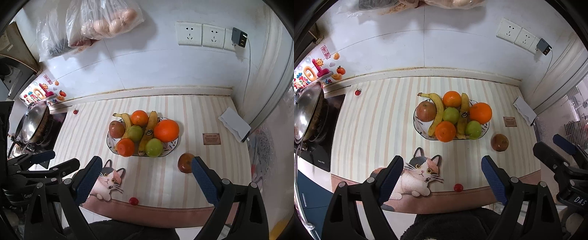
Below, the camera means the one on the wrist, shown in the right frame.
To grasp the red apple seen at (425, 111), the gripper must open about 6.5 cm.
